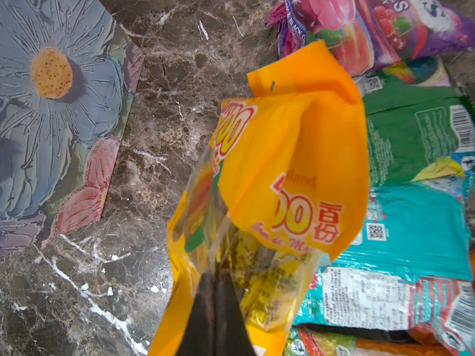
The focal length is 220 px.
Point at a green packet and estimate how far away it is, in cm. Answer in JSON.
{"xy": [425, 131], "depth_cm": 17.1}
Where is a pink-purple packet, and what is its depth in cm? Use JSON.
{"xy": [369, 9], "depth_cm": 17.5}
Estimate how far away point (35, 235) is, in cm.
19.0
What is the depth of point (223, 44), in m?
0.259
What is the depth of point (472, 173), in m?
0.170
